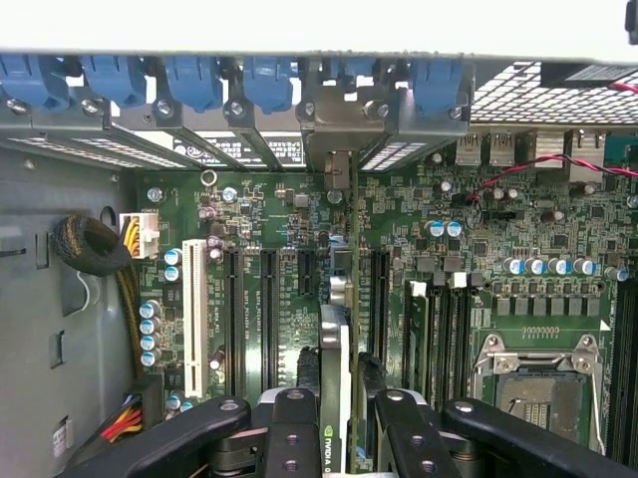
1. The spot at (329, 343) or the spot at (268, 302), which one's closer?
the spot at (329, 343)
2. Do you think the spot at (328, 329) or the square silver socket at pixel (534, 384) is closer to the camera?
the spot at (328, 329)
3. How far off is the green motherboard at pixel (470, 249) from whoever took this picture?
8.8 in
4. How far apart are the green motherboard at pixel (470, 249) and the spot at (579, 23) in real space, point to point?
6.4 in
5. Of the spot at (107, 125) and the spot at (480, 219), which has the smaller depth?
the spot at (107, 125)
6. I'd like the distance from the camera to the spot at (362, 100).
4.2 in
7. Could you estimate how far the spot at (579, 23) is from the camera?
2.7 in
